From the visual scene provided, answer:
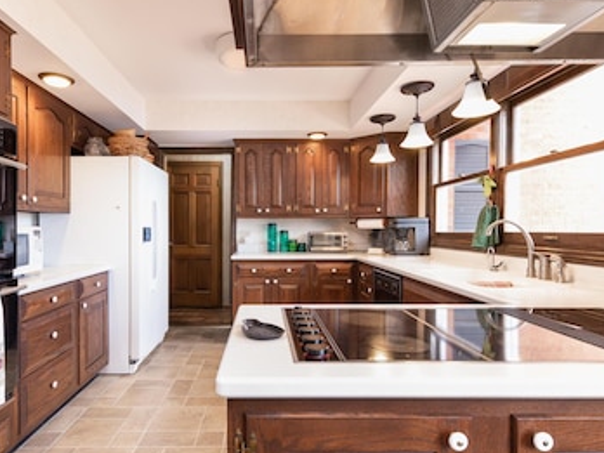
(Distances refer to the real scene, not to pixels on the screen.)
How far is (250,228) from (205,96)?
1.55 meters

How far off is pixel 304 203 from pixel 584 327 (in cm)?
359

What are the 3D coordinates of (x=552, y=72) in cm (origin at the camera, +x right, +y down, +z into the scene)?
(134, -83, 263)

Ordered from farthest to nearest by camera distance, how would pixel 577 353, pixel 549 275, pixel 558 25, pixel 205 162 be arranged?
1. pixel 205 162
2. pixel 549 275
3. pixel 558 25
4. pixel 577 353

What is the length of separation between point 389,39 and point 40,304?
2.15 metres

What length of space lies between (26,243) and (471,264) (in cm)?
313

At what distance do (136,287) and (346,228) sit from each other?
252 cm

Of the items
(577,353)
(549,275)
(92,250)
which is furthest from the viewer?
(92,250)

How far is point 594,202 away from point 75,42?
3.01 meters

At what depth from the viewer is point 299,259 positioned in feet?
14.5

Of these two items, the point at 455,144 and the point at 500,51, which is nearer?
the point at 500,51

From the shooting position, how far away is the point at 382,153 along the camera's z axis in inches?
146

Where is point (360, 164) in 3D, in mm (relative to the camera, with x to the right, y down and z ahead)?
(577, -636, 4816)

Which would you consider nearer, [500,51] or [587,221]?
[500,51]

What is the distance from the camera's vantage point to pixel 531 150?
2.98 metres

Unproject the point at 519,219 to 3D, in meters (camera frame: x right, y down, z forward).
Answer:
(1.38, -0.03, 3.05)

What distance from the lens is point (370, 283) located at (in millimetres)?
3877

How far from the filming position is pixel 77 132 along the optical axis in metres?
3.44

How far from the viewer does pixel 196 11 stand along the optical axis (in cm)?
258

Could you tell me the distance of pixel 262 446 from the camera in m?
0.77

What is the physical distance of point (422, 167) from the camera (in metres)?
4.74

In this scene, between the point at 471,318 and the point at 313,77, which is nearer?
the point at 471,318

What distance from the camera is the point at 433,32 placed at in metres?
1.32
